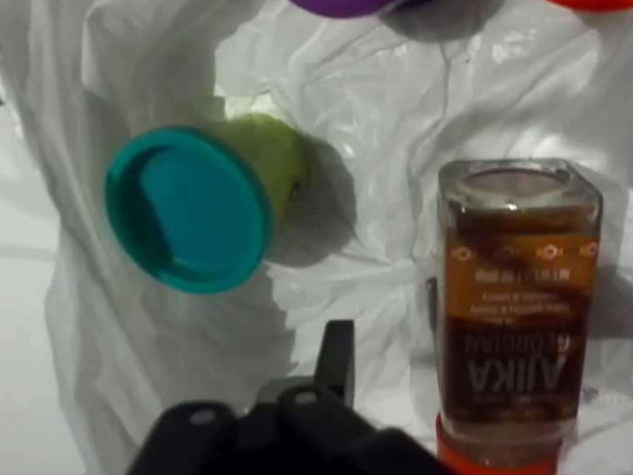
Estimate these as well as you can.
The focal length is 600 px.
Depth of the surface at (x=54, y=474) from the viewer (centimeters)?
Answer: Estimated at 36.3 cm.
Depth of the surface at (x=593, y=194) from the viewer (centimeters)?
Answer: Estimated at 15.9 cm.
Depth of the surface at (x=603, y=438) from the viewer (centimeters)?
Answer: Estimated at 21.0 cm.
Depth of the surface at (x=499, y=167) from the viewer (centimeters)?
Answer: Estimated at 18.1 cm.
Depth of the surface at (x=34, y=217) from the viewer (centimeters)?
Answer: Estimated at 28.6 cm.
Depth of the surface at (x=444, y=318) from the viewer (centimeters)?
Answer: Estimated at 17.3 cm.
